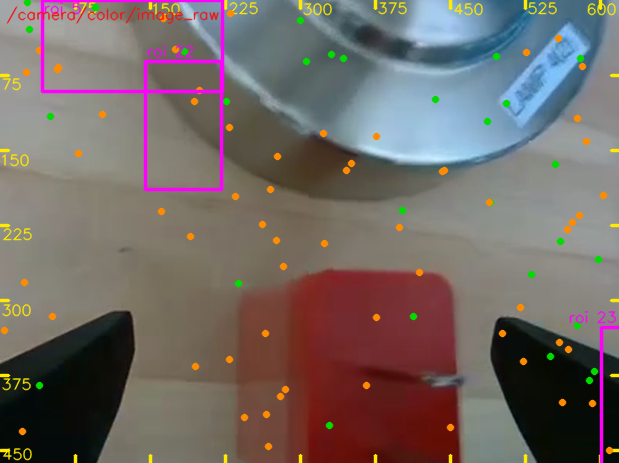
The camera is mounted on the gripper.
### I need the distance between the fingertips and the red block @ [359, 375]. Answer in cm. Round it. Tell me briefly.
Around 3 centimetres, I'd say.

